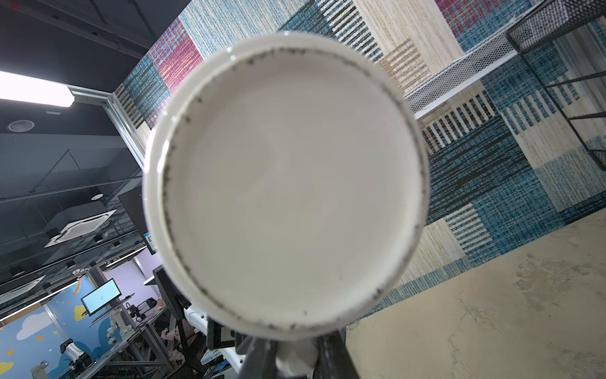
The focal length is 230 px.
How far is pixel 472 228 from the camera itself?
0.59m

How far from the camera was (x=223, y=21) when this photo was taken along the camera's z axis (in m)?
0.62

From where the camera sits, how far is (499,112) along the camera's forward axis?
21.42 inches

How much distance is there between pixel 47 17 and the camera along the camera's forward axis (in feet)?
5.89

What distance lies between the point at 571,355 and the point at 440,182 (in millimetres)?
352

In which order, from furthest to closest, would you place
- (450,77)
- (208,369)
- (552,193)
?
(208,369) > (552,193) > (450,77)

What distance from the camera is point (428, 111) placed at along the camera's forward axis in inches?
20.54

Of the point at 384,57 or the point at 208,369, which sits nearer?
the point at 384,57

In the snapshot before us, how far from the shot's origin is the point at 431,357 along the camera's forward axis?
42.3 centimetres

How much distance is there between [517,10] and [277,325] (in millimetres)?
751

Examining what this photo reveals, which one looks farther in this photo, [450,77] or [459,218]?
[459,218]

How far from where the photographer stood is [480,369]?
1.190 ft

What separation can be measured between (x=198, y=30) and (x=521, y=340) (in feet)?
3.05

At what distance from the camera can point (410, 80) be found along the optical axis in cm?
56.6

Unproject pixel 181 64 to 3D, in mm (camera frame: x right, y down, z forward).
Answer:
(-356, -344, 666)

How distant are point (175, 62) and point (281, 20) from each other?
334 mm

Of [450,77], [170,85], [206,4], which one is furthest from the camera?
[170,85]

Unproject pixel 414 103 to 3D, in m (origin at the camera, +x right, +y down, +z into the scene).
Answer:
(0.254, -0.185, 0.538)

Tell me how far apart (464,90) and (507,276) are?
15.21 inches

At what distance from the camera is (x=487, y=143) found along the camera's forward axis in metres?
0.56

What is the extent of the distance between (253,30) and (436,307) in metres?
0.77

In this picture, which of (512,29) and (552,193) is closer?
(512,29)

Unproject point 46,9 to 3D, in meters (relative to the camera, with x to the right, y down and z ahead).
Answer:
(-2.102, -1.386, 1.824)
